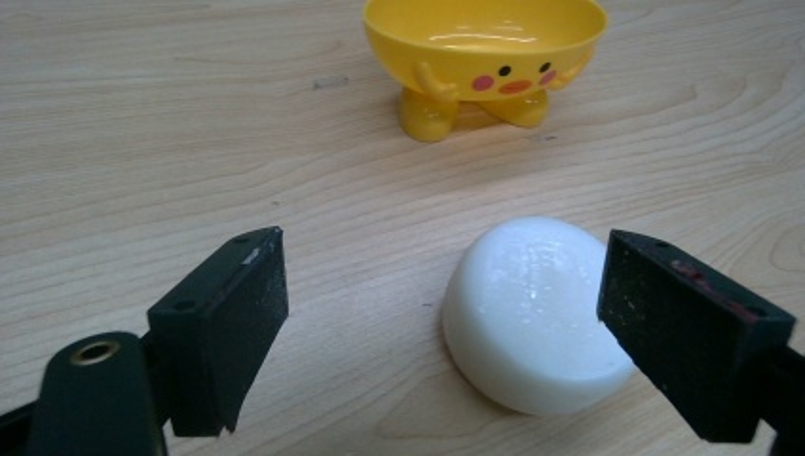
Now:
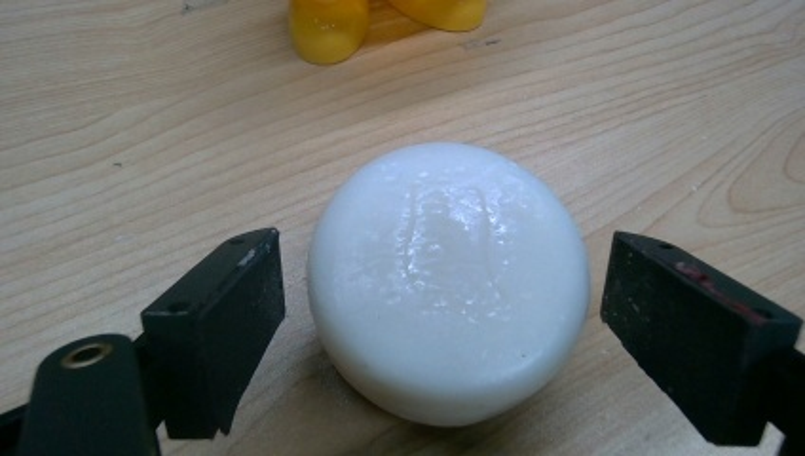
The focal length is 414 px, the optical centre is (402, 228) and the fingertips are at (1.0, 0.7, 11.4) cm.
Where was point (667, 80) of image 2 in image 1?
[682, 182]
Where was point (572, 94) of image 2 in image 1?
[612, 184]
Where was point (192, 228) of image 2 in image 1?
[337, 258]
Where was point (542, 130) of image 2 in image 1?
[591, 210]
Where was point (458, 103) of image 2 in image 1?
[528, 183]
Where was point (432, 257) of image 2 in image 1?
[547, 294]
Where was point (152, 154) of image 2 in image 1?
[301, 198]
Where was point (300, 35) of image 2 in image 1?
[411, 118]
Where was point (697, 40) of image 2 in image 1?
[704, 153]
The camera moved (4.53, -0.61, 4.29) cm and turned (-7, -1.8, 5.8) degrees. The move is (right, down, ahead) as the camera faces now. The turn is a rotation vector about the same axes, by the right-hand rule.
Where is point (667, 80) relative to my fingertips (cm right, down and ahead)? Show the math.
In image 1: (682, 182)
Lens distortion: small
Corrected for the turn = (682, 182) rotated by (7, 1.8, -5.8) degrees = (700, 98)
Parallax in x = 700 − 667 = 33 px
Pixels from centre = 700 − 402 = 298 px
Depth = (focal length × move right − pixels from centre × move ahead) ÷ parallax = (414 × 4.53 − 298 × 4.29) ÷ 33 = (1875.42 − 1278.42) ÷ 33 = 597 ÷ 33 = 18.1 cm
Right of the camera ≈ 11.7 cm
Down from the camera ≈ -6.6 cm
Offset = (right, down, depth) − fingertips = (11.7, -6.6, 18.1) − (1.0, 0.7, 11.4) = (10.7, -7.3, 6.7) cm
Would closing now pinch that exact spot? no
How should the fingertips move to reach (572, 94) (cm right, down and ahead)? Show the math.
In image 1: (612, 184)
Lens distortion: small
Corrected for the turn = (612, 184) rotated by (7, 1.8, -5.8) degrees = (626, 108)
Parallax in x = 626 − 572 = 54 px
Pixels from centre = 626 − 402 = 224 px
Depth = (focal length × move right − pixels from centre × move ahead) ÷ parallax = (414 × 4.53 − 224 × 4.29) ÷ 54 = (1875.42 − 960.96) ÷ 54 = 914.46 ÷ 54 = 16.9 cm
Right of the camera = (x − centre x) × depth ÷ focal length = (572 − 402) × 16.9 ÷ 414 = 6.9 cm
Down from the camera = (y − centre y) × depth ÷ focal length = (94 − 228) × 16.9 ÷ 414 = -5.5 cm
Offset = (right, down, depth) − fingertips = (6.9, -5.5, 16.9) − (1.0, 0.7, 11.4) = (5.9, -6.2, 5.5) cm
Would closing now pinch that exact spot? no
